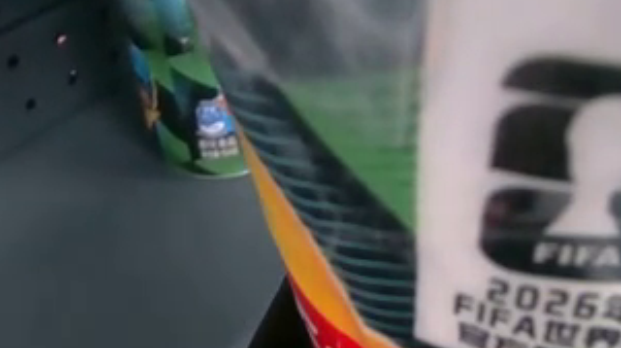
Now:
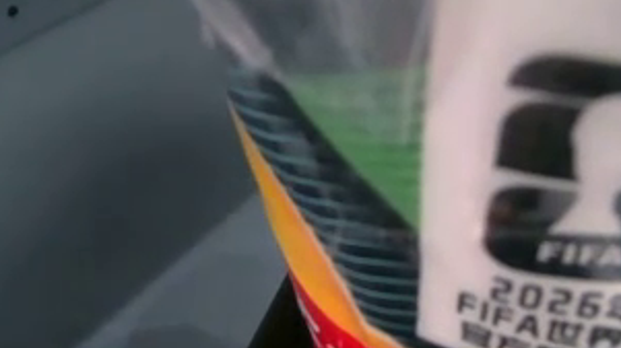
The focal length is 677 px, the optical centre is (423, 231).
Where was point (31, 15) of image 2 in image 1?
[47, 107]
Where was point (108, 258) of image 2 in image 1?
out of view
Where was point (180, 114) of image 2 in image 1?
[203, 207]
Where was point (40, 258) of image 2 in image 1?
out of view
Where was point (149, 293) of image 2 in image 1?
out of view
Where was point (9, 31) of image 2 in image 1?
[25, 126]
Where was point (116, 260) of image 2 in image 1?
out of view
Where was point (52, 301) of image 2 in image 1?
out of view
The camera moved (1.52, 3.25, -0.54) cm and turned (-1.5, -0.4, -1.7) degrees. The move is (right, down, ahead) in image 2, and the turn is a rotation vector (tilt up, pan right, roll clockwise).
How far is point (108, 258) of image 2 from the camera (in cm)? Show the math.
Match in image 1: out of view, so can't triangulate
Depth by eye ≈ 25.6 cm
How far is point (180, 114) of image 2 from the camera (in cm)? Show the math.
Match in image 1: (203, 207)
Lens distortion: small
Without the rotation = (203, 207) rotated by (1.5, 0.4, 1.7) degrees = (209, 183)
Parallax in y = 183 - 114 = 69 px
Pixels from centre = 183 - 231 = -48 px
Depth = (focal length * move down - pixels from centre * move ahead) / parallax = (677 * 3.25 - (-48) * (-0.54)) / 69 = (2200.25 - 25.92) / 69 = 2174.33 / 69 = 31.5 cm
